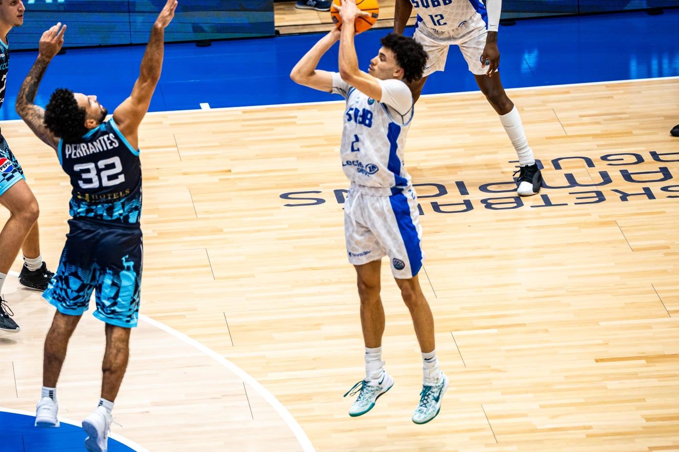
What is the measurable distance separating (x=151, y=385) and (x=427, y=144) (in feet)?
21.4

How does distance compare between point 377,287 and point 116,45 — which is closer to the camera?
point 377,287

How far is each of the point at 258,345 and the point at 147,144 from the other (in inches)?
234

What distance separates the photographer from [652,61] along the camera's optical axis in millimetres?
22269

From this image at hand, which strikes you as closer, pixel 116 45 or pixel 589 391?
pixel 589 391

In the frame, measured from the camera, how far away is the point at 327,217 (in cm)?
1638

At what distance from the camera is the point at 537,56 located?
74.4 feet

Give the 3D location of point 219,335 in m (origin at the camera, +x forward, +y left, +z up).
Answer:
(13.62, 0.69, -0.63)

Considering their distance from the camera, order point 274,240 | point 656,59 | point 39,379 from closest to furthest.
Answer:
point 39,379
point 274,240
point 656,59

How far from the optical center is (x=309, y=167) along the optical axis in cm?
1796

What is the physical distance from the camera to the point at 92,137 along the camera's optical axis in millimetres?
10471

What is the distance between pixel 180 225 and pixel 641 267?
11.1 ft

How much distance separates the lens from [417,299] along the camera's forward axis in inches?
437

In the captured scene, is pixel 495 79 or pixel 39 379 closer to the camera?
pixel 39 379

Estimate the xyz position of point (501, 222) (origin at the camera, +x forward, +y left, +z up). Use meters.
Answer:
(16.12, -1.09, 0.02)

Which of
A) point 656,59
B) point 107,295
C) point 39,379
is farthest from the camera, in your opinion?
point 656,59

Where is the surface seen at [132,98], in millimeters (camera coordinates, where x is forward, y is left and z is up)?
(10429, 908, 558)

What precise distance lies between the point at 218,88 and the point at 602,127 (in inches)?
162

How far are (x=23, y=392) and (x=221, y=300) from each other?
2.02m

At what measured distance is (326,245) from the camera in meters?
15.6

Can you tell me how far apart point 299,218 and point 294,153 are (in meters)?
2.21

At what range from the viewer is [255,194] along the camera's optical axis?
17105 mm

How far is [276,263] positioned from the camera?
15.2 metres
